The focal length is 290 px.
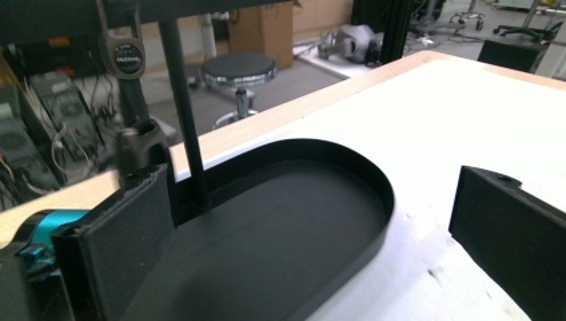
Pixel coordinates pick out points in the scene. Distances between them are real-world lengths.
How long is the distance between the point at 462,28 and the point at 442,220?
4099mm

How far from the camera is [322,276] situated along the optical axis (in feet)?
0.739

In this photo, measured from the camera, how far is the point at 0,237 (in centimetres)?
27.7

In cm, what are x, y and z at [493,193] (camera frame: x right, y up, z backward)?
(5.6, -0.9, -7.7)

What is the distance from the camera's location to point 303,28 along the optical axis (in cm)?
292.2

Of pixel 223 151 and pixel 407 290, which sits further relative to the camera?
pixel 223 151

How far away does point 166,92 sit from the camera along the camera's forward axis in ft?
6.878

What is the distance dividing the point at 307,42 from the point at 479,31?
2115 millimetres

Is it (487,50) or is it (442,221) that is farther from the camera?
(487,50)

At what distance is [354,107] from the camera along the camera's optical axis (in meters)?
0.449

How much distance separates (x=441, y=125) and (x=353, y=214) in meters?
0.229

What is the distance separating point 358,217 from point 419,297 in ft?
0.271

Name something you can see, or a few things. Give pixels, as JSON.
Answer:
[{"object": "black watch", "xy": [126, 55]}]

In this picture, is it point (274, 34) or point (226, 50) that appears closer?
point (274, 34)

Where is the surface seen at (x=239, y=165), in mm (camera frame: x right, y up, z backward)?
(-46, -5, -304)

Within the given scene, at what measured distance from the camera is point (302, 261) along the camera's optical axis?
236mm

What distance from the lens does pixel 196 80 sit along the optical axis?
214.6 cm

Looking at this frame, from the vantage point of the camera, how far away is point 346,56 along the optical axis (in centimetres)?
251.1
